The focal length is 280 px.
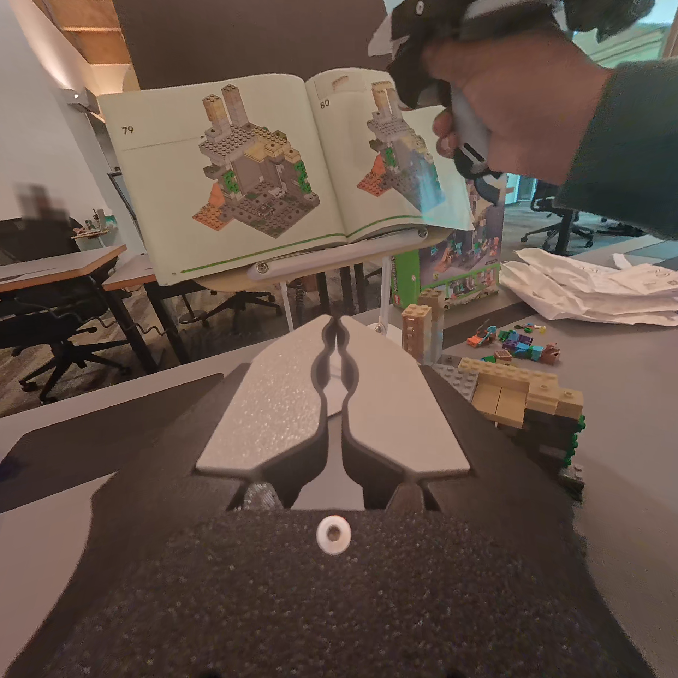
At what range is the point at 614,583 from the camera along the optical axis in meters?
0.176

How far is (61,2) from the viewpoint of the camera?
3584mm

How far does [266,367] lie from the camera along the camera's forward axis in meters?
0.093

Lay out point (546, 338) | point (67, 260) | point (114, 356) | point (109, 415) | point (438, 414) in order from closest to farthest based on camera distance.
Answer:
point (438, 414)
point (109, 415)
point (546, 338)
point (67, 260)
point (114, 356)

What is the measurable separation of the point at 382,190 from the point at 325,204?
62 millimetres

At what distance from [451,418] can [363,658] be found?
52 mm

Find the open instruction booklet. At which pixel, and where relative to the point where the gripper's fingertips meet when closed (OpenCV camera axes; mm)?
(235, 176), offset (-101, -150, 135)

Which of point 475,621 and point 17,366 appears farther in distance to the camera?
point 17,366

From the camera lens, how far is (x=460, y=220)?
35.6 centimetres

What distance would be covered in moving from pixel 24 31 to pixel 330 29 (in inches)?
188.38

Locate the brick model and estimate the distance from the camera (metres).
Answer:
(513, 399), 0.202 metres

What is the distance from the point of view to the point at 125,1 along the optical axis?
0.859ft

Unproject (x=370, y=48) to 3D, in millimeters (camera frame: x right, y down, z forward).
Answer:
(27, -247, 242)

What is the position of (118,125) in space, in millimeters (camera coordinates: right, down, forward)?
(-201, -195, 259)

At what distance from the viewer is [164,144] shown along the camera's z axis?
0.266m

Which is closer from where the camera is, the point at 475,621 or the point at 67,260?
the point at 475,621

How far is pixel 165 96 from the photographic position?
0.875 ft

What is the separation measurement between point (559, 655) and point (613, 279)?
0.624 meters

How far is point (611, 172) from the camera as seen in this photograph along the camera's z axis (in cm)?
16.4
